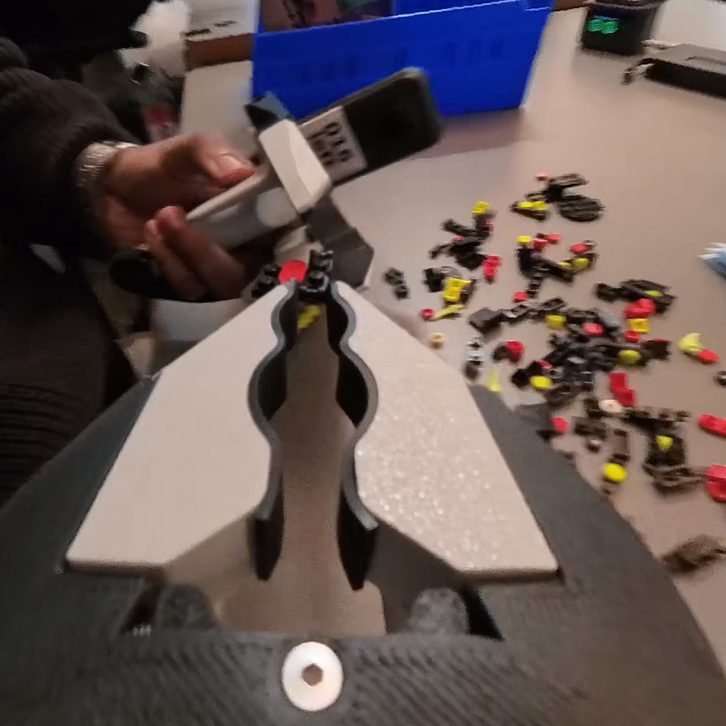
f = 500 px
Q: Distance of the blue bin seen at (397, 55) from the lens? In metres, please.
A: I'd estimate 0.464 metres.
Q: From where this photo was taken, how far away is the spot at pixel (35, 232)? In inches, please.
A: Roughly 11.7 inches.
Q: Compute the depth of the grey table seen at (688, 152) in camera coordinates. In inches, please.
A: Close to 17.6 inches.
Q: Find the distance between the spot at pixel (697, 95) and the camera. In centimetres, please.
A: Somewhere near 52.4 centimetres.
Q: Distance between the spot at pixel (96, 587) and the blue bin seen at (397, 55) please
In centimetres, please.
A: approx 52.0 centimetres
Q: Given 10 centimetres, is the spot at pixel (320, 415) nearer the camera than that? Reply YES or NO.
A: NO
